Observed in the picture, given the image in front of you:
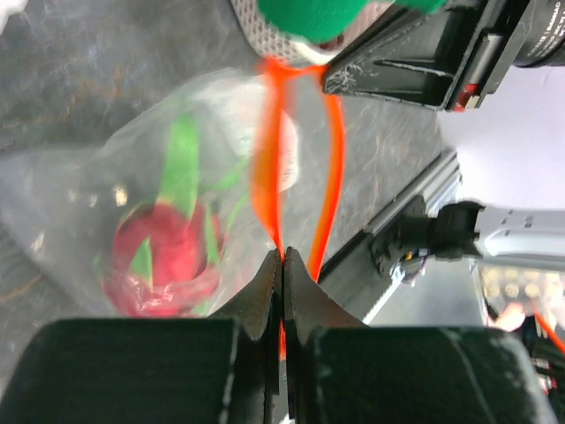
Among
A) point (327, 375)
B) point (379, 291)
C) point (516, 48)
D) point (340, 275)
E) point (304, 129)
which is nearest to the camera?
point (327, 375)

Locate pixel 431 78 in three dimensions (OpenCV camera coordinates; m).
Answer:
(0.093, -0.087, 0.222)

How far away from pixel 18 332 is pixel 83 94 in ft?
0.663

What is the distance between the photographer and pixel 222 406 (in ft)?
0.103

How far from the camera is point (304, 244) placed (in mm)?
478

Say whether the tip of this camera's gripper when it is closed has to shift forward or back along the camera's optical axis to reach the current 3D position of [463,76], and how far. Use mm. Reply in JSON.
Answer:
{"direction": "forward", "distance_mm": 59}

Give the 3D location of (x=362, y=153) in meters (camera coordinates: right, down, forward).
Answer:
(0.123, -0.099, 0.568)

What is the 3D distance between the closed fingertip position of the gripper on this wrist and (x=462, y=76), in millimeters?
160

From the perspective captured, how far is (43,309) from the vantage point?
279 millimetres

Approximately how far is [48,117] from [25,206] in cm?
7.4

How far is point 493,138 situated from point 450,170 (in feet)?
0.354

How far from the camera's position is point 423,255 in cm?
62.7

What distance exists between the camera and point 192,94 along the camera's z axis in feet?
1.200

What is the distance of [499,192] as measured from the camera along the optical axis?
79.8cm

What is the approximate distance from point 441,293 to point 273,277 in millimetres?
759

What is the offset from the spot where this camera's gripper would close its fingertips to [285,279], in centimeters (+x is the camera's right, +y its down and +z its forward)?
(0.1, 0.2, -4.1)

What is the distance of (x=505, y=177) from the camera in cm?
76.8

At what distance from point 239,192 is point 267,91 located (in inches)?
5.38

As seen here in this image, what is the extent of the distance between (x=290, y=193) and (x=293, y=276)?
354mm

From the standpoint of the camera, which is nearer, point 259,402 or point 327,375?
point 327,375

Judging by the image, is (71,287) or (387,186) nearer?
(71,287)

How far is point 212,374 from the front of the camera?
0.031 meters

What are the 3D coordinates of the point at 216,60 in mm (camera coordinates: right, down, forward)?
(-79, -171, 385)

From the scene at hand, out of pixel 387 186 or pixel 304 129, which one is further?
pixel 387 186

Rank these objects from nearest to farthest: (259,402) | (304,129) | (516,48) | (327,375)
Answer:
1. (327,375)
2. (259,402)
3. (516,48)
4. (304,129)

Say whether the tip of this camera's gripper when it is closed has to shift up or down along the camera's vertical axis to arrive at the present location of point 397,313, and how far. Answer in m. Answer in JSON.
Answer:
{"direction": "down", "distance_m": 0.167}

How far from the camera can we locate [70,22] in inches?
11.41
